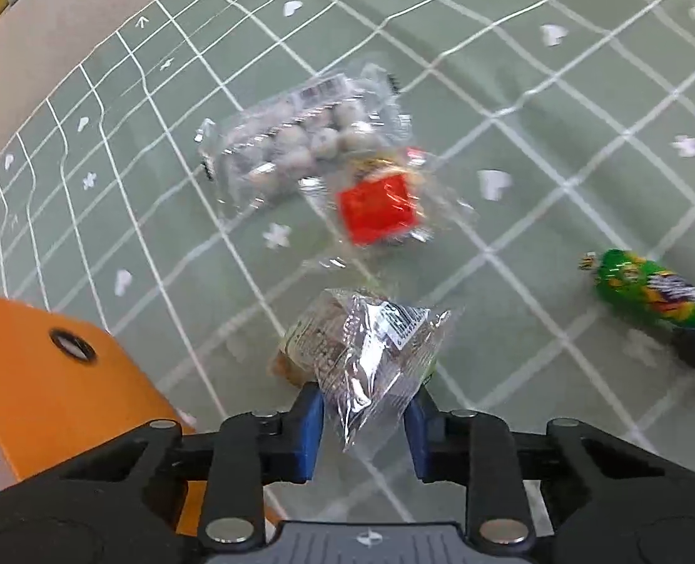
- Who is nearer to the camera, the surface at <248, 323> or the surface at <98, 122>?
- The surface at <248, 323>.
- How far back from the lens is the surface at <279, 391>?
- 206 millimetres.
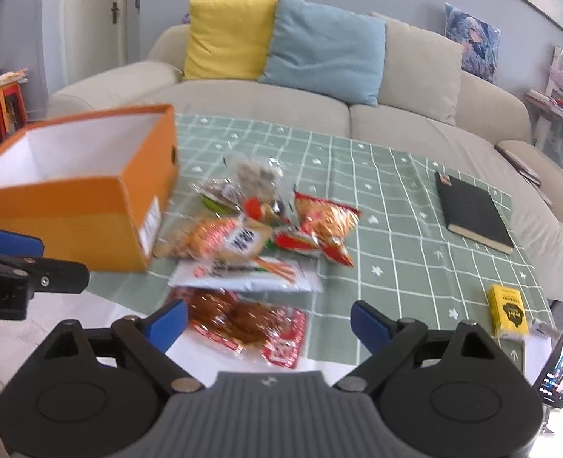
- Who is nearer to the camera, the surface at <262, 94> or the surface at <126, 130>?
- The surface at <126, 130>.
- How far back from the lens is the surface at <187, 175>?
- 435 millimetres.
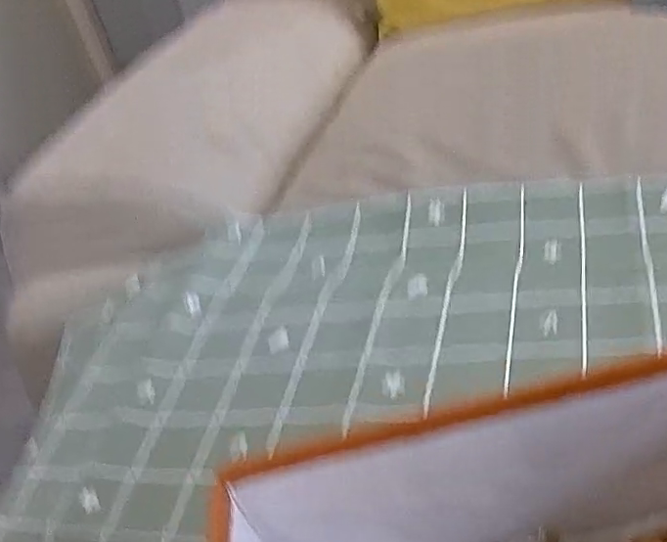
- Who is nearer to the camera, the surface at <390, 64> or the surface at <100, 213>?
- The surface at <100, 213>.
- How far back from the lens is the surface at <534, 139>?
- 646 millimetres.
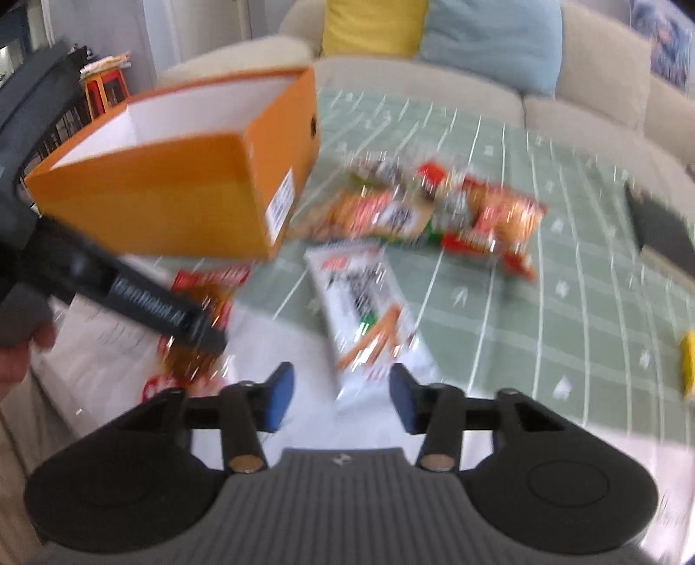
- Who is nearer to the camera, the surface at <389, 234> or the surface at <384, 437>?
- The surface at <384, 437>.
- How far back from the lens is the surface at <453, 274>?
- 256 millimetres.
